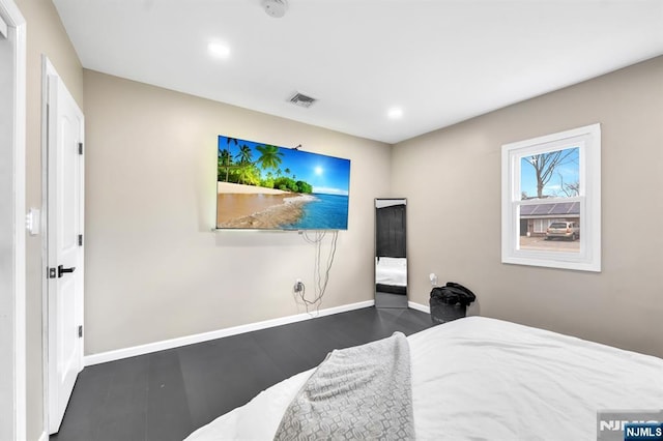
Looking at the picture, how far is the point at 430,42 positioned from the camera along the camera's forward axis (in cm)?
204

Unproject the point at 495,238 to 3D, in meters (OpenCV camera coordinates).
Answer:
(1.90, 0.21, 3.19)

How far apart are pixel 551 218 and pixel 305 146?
9.55ft

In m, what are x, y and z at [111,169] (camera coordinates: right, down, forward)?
(-1.97, -0.46, 2.47)

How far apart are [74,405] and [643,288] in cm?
432

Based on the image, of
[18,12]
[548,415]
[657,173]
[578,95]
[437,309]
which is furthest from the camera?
[437,309]

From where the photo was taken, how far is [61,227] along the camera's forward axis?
1.77 metres

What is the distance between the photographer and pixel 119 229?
2.50 meters

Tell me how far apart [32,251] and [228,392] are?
1.48 m

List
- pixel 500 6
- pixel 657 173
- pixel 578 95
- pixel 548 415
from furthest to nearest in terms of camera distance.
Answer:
pixel 578 95, pixel 657 173, pixel 500 6, pixel 548 415

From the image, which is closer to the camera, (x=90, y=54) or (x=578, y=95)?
(x=90, y=54)

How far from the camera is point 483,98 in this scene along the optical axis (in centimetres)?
291

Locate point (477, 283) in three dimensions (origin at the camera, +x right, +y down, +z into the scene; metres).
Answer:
(1.77, 0.76, 3.36)

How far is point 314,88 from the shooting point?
2730 millimetres

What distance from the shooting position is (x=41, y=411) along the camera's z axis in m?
1.49

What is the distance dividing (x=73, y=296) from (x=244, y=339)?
4.93ft

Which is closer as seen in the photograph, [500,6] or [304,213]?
[500,6]

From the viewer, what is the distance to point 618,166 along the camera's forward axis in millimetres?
2352

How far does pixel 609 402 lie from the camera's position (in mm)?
999

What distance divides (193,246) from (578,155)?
3.95 meters

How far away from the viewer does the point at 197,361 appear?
96.1 inches

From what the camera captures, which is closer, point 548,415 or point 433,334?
point 548,415

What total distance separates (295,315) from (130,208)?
2.16 meters
